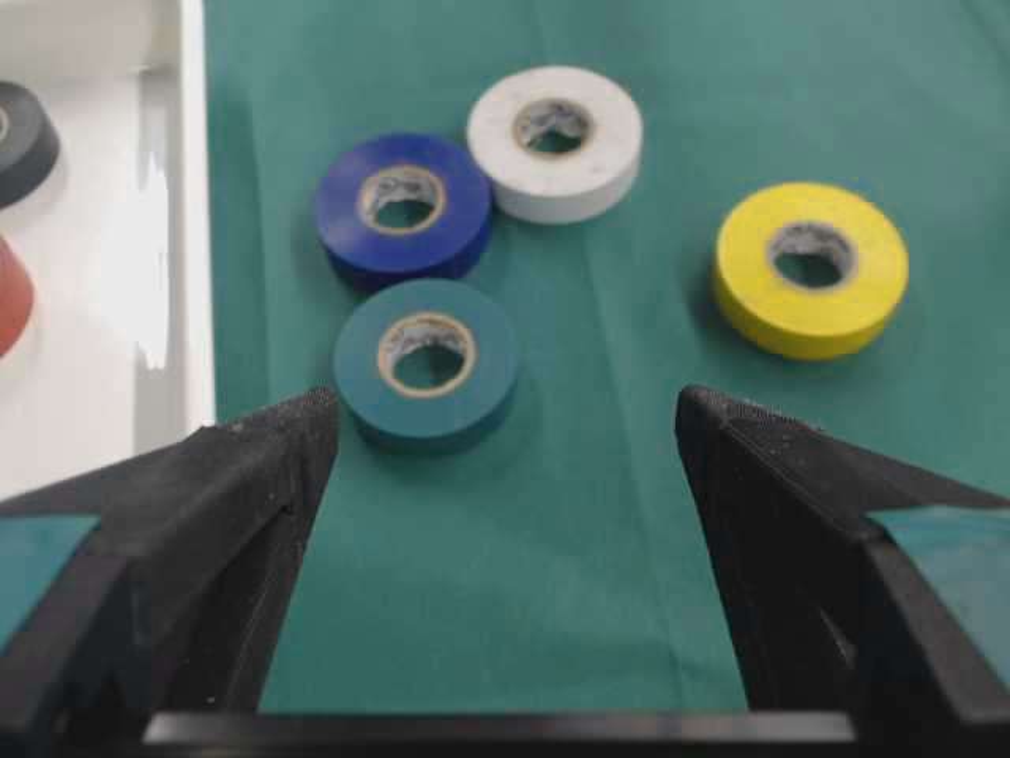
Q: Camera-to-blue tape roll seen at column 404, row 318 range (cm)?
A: Around 39.3 cm.
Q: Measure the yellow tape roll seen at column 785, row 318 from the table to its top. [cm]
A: Around 1.9 cm.
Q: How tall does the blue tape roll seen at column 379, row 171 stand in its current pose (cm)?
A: Around 1.8 cm.
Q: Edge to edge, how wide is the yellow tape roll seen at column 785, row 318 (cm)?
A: Around 7.5 cm.
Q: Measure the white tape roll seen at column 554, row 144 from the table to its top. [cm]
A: Around 1.8 cm.
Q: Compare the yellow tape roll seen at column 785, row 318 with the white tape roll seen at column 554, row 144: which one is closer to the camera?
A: The yellow tape roll.
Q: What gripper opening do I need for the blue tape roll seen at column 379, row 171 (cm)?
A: Around 7.3 cm.
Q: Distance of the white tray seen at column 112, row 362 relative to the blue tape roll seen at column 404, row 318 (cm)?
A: Around 12.1 cm.
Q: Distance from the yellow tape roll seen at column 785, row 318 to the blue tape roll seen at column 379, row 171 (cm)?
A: Around 18.0 cm.
